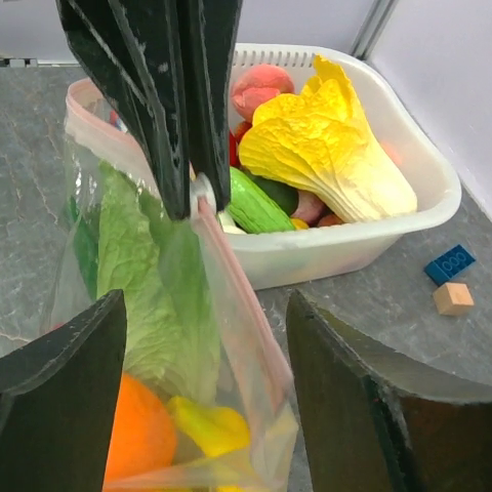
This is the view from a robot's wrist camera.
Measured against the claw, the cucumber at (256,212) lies right.
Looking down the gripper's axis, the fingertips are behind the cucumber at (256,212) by 0.224 m.
